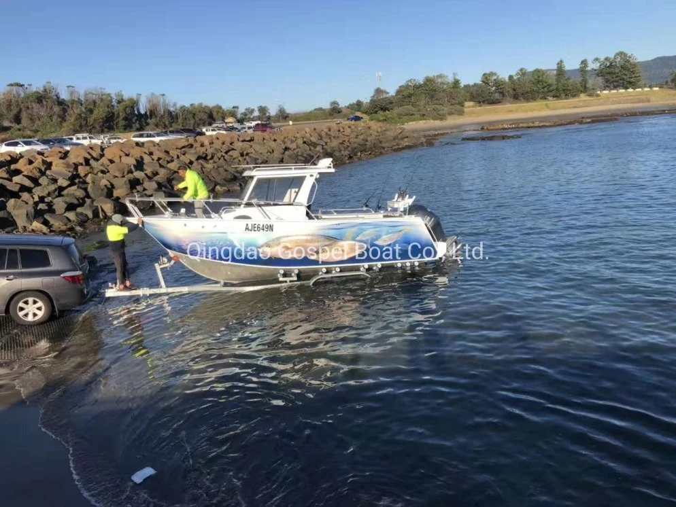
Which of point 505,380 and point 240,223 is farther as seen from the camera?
point 240,223

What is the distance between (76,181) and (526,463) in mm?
25534

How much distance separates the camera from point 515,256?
14.9 meters

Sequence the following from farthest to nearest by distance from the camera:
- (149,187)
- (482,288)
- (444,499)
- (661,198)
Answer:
(149,187)
(661,198)
(482,288)
(444,499)

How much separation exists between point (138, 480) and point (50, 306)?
6.76 metres

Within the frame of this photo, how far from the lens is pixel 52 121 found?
66750 millimetres

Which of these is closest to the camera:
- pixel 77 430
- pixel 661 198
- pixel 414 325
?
pixel 77 430

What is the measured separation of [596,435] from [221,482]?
4.74 m

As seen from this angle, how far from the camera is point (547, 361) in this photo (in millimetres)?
8656

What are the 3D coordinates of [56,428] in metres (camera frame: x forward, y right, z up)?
(7.33, -4.01, -2.50)

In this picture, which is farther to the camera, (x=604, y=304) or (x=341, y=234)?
(x=341, y=234)

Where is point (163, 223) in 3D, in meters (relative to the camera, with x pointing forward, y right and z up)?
(12.67, -4.30, 0.75)

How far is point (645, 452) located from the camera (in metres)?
6.25

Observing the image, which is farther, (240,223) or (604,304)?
(240,223)

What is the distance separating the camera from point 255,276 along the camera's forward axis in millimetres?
13594

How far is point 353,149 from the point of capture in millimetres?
53125

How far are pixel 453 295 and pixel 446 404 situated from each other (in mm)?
4936

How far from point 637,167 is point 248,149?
27.1 metres

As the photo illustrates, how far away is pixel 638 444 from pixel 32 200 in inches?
930

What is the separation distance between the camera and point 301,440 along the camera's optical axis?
6.88 m

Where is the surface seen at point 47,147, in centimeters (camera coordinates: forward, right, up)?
(3850, -2171, 792)

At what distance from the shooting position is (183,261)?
13250 millimetres

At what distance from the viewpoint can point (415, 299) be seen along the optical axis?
12.1 metres
